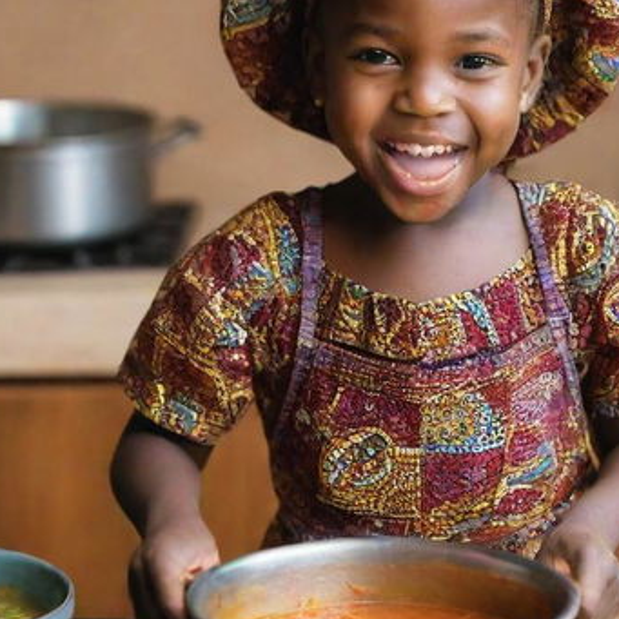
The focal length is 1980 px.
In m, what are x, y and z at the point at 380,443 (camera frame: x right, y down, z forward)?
(0.06, 0.11, 1.69)

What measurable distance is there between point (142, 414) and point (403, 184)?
321 mm

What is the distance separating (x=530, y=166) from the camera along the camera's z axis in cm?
330

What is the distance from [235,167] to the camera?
11.1ft

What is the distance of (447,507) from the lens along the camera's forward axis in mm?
1702

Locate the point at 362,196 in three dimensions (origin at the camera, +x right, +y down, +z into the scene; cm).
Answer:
(5, -10, 174)

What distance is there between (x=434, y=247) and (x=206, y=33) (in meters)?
1.69

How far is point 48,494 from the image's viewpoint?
9.67ft

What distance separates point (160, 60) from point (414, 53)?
1863 millimetres

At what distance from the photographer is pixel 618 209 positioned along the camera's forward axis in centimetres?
173

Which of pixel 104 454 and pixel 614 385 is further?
pixel 104 454

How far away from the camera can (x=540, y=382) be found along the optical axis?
67.1 inches

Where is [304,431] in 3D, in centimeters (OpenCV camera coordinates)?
(0, 11, 172)

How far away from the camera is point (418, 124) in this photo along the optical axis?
4.99 feet

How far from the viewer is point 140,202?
307cm

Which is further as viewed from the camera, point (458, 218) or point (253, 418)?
point (253, 418)

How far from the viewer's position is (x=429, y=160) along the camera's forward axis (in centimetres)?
154

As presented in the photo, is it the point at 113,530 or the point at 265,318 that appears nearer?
the point at 265,318

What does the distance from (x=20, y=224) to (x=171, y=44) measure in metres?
0.51

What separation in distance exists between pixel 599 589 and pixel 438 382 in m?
0.33

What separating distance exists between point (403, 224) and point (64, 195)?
4.43 feet
